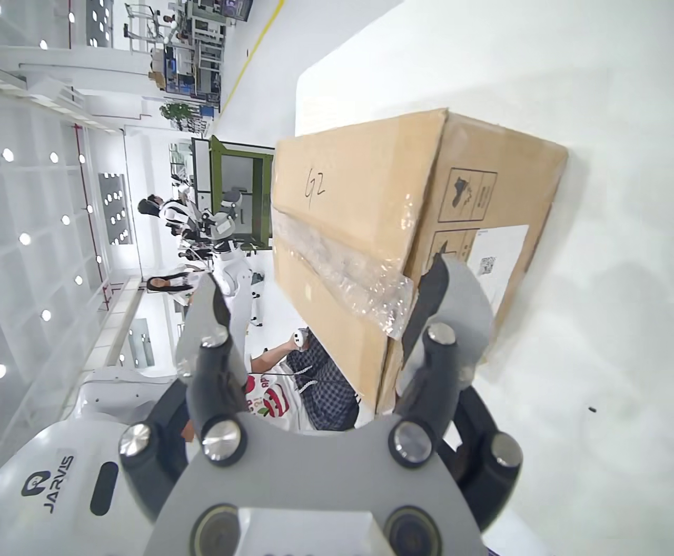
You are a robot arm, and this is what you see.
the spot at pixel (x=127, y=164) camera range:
5.44 m
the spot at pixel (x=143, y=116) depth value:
5.30 m
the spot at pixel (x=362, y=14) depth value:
1.30 m
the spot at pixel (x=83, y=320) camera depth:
4.94 m
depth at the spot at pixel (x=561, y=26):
0.18 m
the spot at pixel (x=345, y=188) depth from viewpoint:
0.22 m
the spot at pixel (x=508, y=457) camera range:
0.06 m
